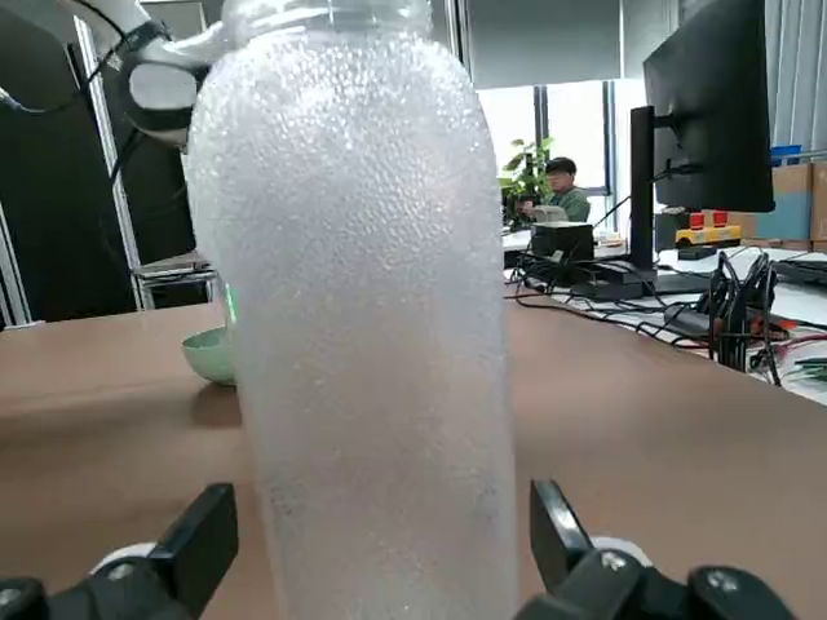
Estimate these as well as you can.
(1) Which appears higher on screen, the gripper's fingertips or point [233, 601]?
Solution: the gripper's fingertips
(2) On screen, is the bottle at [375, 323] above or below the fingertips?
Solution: above
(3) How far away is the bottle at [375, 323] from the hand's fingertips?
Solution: 62 mm
